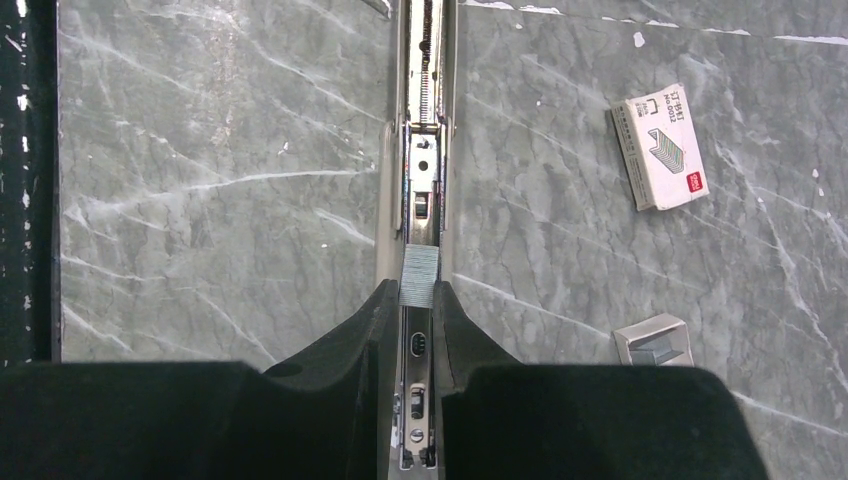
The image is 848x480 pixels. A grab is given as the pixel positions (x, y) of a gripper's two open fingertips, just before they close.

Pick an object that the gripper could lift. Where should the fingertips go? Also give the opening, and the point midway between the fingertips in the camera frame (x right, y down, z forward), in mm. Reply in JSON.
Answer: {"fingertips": [[647, 373], [656, 291]], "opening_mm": 42, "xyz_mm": [110, 47, 215]}

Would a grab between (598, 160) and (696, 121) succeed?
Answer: Yes

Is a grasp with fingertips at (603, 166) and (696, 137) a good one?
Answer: Yes

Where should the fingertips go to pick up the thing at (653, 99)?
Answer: [[586, 176], [713, 130]]

